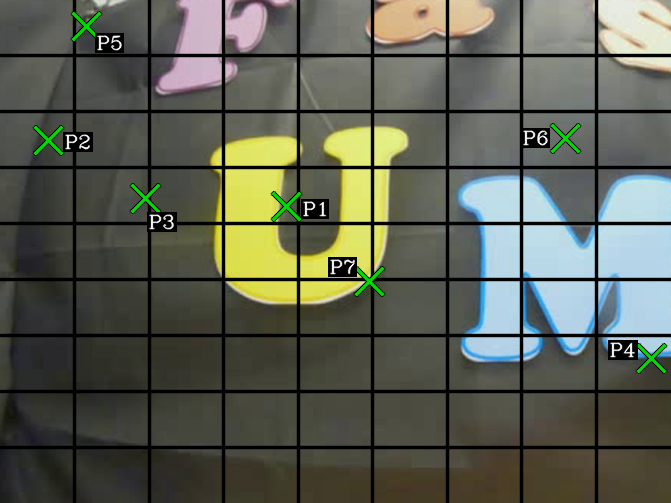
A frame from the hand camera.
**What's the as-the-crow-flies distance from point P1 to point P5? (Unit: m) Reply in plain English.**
~1.102 meters

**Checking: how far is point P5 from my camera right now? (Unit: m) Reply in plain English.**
1.267 meters from the camera.

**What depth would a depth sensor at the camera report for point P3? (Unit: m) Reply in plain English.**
Approximately 0.964 meters.

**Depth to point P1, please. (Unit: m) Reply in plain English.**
That's 0.885 meters.

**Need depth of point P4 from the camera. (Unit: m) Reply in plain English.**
About 0.662 meters from the camera.

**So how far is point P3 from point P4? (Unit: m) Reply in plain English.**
Somewhere around 1.008 meters.

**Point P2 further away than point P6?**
yep

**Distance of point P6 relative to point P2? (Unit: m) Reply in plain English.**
Close to 1.192 meters.

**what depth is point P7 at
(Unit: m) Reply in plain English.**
Close to 0.807 meters.

